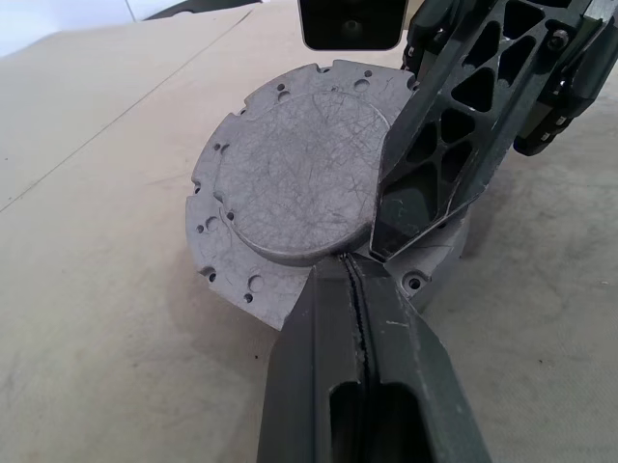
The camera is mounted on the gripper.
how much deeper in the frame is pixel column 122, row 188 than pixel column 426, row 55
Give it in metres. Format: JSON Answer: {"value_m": 0.090}
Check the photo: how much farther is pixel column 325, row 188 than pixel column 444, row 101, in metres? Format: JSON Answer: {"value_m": 0.028}
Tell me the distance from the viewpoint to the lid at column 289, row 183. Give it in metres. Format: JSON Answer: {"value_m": 0.121}
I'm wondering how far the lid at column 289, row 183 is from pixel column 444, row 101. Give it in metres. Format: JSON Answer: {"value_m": 0.052}
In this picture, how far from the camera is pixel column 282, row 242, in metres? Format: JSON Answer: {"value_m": 0.112}
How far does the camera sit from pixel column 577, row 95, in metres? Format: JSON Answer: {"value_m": 0.104}
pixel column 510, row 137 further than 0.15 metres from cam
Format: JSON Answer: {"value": false}
